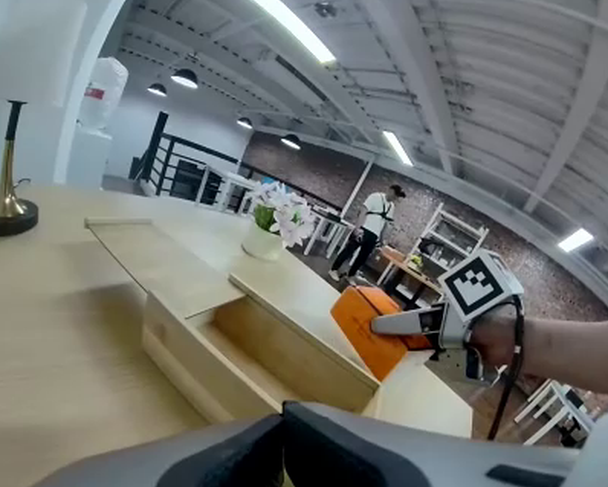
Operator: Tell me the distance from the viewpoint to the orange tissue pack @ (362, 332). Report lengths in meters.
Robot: Close to 0.325 meters.
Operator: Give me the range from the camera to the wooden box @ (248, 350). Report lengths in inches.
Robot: About 10.4 inches from the camera.
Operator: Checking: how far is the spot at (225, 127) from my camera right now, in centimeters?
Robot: Roughly 541.6 centimeters from the viewpoint.
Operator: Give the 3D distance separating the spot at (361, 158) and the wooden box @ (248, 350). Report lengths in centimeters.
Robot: That's roughly 546.6 centimeters.
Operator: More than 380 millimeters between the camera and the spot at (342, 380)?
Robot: nope
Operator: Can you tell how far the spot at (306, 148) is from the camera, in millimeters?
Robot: The depth is 5590 millimeters.
